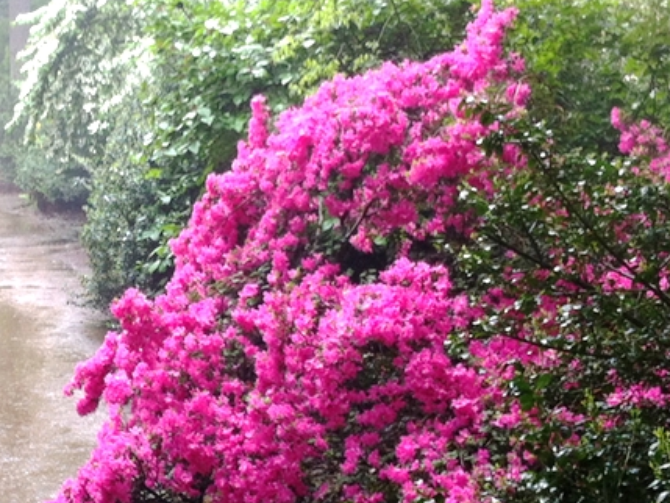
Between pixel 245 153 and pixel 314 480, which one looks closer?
pixel 314 480

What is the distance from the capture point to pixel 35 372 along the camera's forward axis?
7998mm

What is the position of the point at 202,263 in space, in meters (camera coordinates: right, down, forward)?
(-0.61, 0.05, 4.80)

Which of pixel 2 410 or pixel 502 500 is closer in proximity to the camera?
pixel 502 500

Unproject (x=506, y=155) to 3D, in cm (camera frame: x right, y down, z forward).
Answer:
(62, -35, 400)

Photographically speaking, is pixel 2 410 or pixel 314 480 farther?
pixel 2 410

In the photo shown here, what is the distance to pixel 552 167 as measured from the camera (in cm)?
283

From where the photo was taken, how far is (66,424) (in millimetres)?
6649

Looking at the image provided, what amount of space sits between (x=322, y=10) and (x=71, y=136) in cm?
1021

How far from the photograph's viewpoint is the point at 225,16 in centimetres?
745

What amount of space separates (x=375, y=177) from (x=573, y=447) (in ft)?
8.04

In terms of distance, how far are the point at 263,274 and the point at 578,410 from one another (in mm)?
2288

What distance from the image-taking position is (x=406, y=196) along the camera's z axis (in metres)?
4.51

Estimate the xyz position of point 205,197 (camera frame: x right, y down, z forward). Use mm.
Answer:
(-641, -267, 5154)

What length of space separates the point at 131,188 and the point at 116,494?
625 centimetres

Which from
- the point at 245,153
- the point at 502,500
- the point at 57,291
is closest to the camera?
the point at 502,500

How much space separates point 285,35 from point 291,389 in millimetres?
3884

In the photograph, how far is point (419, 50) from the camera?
6500mm

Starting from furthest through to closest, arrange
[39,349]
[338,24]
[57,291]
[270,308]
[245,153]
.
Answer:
[57,291], [39,349], [338,24], [245,153], [270,308]

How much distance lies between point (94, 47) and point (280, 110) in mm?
7054

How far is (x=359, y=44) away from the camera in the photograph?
674 cm

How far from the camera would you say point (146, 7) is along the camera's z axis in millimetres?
8968

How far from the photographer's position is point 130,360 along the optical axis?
166 inches
